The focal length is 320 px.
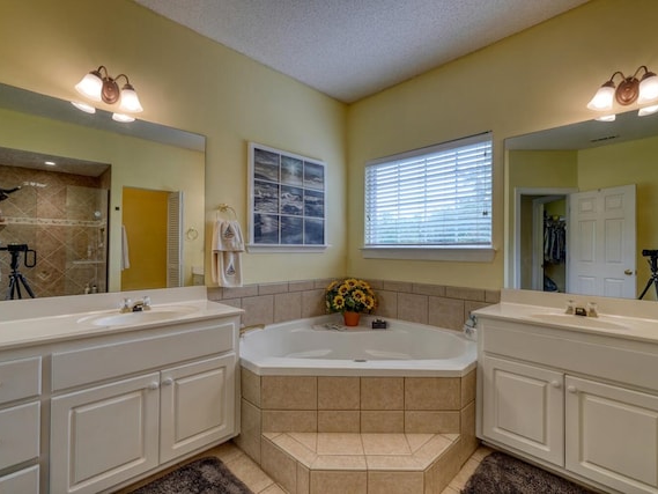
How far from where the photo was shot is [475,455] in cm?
184

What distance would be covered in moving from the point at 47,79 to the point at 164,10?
79cm

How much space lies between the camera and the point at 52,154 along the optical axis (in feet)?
5.59

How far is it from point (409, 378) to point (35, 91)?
245 cm

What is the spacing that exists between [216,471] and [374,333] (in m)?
1.45

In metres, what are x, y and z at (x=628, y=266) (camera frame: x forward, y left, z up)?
(1.83, -1.69, -0.11)

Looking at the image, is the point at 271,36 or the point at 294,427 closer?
the point at 294,427

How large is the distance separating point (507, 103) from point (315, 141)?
1.51m

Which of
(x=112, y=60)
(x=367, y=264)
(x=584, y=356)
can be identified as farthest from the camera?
(x=367, y=264)

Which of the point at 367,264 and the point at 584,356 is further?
the point at 367,264

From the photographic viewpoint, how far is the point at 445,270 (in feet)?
8.30

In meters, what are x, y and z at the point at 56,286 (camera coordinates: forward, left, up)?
(1.70, 1.43, -0.21)

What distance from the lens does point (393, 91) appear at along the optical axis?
2.84 m

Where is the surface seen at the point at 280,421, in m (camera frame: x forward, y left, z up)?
(1.74, 0.26, -0.94)

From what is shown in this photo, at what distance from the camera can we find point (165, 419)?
5.28 ft

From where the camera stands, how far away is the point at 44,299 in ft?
5.44

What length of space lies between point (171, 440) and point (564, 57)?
311 cm

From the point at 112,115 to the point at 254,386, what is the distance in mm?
1750

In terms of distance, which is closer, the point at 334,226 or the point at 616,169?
the point at 616,169

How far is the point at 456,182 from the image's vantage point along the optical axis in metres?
2.51

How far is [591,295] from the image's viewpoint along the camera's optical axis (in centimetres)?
191

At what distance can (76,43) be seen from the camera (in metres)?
1.76

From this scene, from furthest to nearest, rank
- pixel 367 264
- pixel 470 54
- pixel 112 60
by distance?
pixel 367 264
pixel 470 54
pixel 112 60
